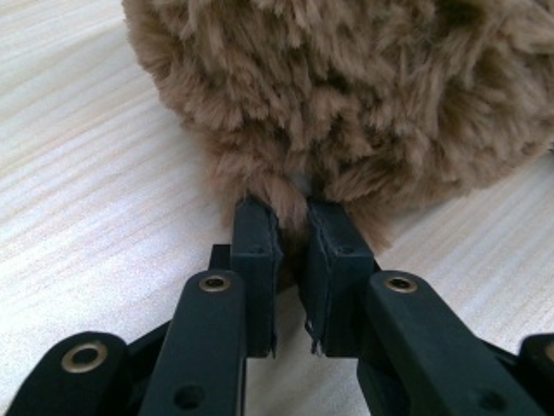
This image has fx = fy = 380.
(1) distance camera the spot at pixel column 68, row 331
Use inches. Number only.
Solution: 3.9
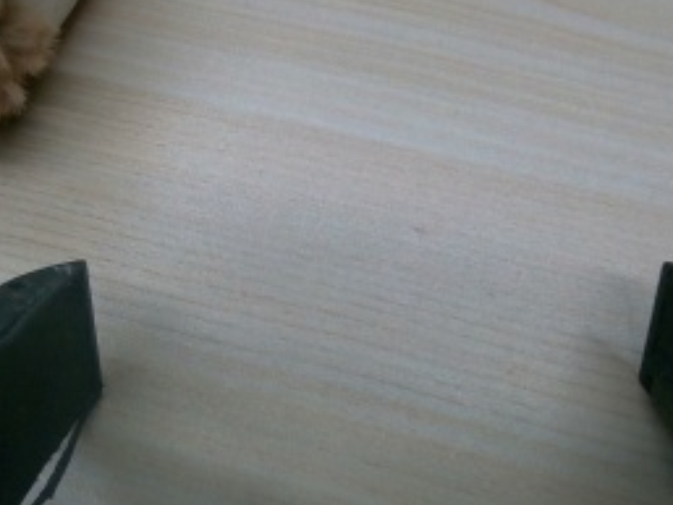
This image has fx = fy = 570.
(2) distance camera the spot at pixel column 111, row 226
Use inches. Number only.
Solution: 4.4
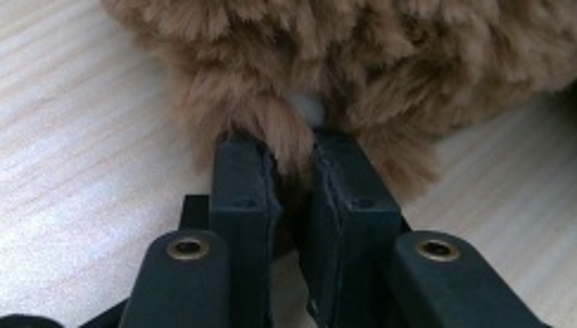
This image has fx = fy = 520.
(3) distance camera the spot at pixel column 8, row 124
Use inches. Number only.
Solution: 4.6
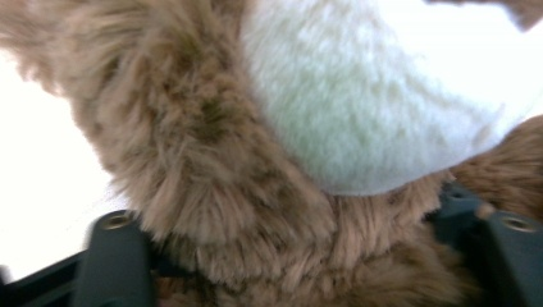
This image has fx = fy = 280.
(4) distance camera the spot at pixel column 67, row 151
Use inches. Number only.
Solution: 5.0
